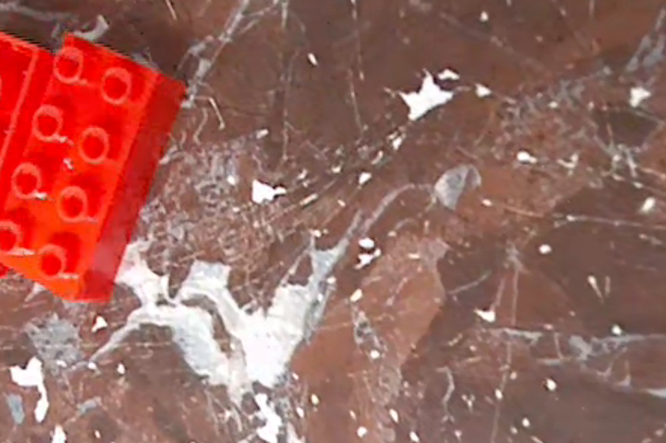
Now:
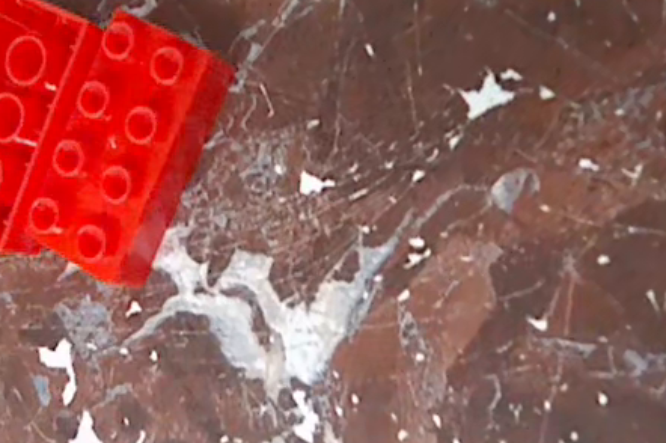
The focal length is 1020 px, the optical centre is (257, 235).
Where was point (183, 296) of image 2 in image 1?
[145, 308]
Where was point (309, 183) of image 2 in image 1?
[261, 191]
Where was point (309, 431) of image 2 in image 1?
[272, 433]
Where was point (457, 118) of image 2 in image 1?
[399, 120]
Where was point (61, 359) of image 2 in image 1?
[32, 377]
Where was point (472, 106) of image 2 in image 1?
[412, 107]
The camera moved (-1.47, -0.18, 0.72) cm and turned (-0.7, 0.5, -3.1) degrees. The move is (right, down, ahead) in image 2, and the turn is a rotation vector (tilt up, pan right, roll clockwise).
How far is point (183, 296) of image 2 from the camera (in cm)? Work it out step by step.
In image 1: (145, 308)
Lens distortion: small
Corrected for the turn = (145, 308) rotated by (0.7, -0.5, 3.1) degrees = (133, 289)
Disparity in x = 133 - 183 = -50 px
Pixels from centre = 133 - 257 = -124 px
Depth = (focal length × move right - pixels from centre × move ahead) / disparity = (1020 × (-1.47) - (-124) × 0.72) / (-50) = (-1499.4 - (-89.28)) / (-50) = -1410.12 / (-50) = 28.2 cm
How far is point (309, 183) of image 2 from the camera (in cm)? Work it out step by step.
In image 1: (261, 191)
Lens distortion: small
Corrected for the turn = (261, 191) rotated by (0.7, -0.5, 3.1) degrees = (255, 179)
Disparity in x = 255 - 309 = -54 px
Pixels from centre = 255 - 257 = -2 px
Depth = (focal length × move right - pixels from centre × move ahead) / disparity = (1020 × (-1.47) - (-2) × 0.72) / (-54) = (-1499.4 - (-1.44)) / (-54) = -1497.96 / (-54) = 27.7 cm
